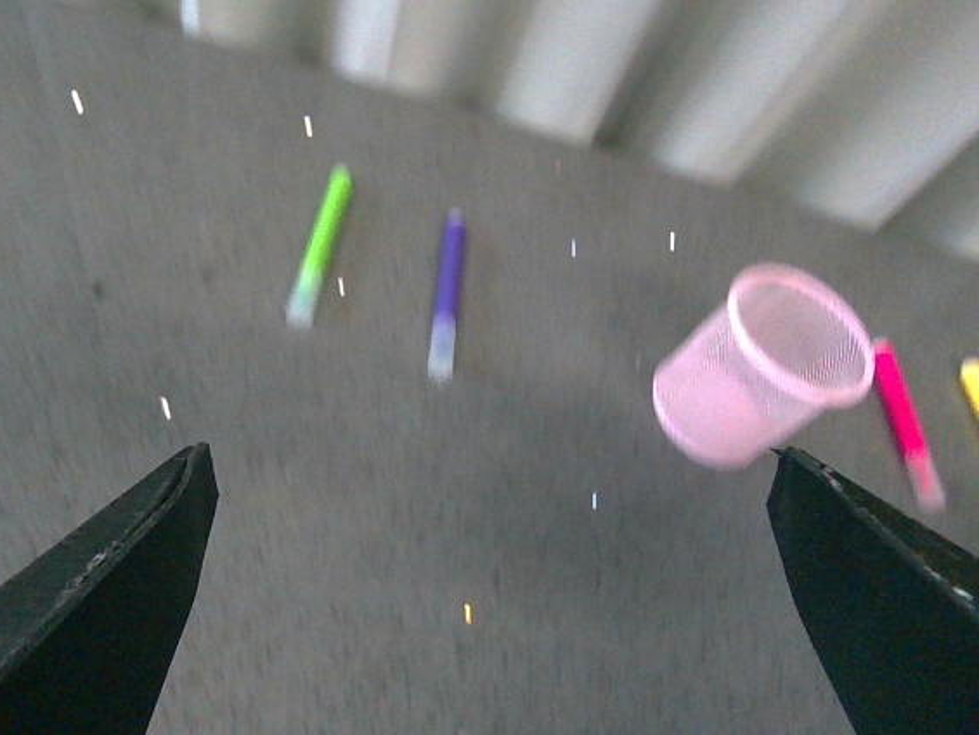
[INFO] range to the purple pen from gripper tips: 35.2cm
